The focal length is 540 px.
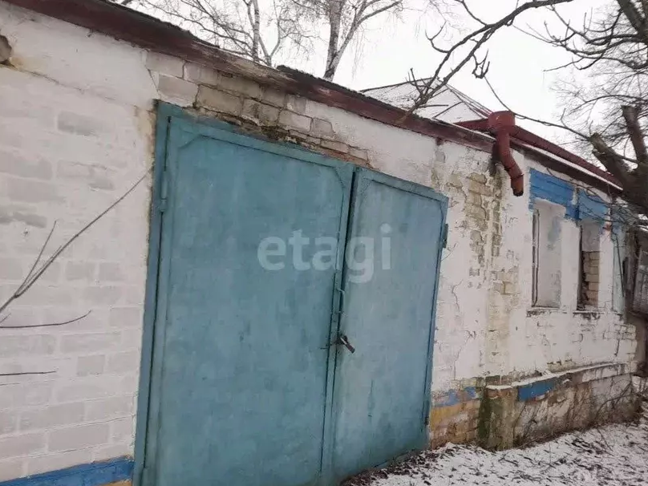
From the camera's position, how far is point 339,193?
11.3ft

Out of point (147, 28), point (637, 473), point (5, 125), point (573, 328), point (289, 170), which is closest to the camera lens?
point (5, 125)

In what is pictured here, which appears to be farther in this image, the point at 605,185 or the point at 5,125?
the point at 605,185

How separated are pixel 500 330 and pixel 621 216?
336cm

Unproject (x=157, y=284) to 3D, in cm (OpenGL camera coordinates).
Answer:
(-80, -20, -259)

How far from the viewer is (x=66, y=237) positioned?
2.31 meters

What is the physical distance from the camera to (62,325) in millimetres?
2304

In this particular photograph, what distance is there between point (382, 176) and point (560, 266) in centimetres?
333

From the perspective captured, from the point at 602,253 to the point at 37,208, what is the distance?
6.64 m

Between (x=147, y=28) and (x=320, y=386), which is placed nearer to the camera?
(x=147, y=28)

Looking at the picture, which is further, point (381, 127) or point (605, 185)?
point (605, 185)

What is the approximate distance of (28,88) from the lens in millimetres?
2222

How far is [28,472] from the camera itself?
86.9 inches

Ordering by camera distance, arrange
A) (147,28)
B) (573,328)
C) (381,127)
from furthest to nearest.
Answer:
(573,328), (381,127), (147,28)

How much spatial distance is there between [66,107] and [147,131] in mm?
368

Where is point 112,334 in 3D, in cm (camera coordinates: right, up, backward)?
(-97, -42, -246)

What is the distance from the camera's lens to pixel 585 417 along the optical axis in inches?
253

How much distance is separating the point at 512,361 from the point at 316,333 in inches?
105

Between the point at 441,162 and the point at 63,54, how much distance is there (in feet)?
9.71

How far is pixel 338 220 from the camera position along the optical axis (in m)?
3.41

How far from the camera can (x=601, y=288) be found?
268 inches

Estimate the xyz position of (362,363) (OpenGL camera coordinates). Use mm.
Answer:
(261, -826, -3650)

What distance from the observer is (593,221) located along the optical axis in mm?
6789
